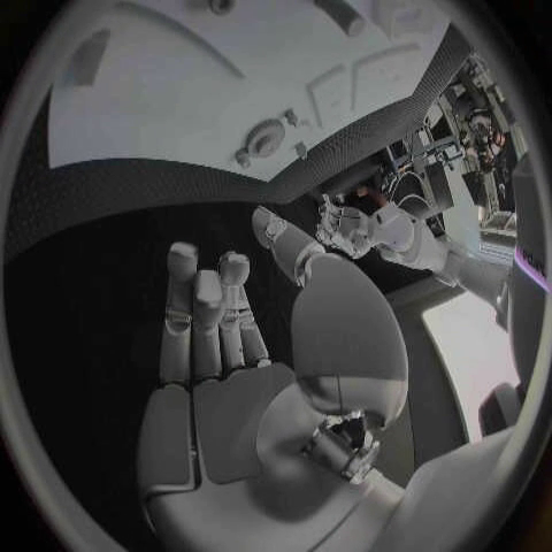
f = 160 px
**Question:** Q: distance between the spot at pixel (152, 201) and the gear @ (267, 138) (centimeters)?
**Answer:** 18.4 cm

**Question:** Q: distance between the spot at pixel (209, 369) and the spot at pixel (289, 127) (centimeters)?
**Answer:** 26.2 cm

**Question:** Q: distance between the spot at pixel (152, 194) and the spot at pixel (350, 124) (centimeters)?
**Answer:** 38.5 cm

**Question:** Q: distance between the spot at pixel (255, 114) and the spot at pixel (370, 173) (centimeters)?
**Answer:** 152.9 cm

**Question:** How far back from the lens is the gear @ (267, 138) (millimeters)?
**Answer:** 180 mm

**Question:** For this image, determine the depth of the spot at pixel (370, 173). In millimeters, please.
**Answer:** 1173 mm

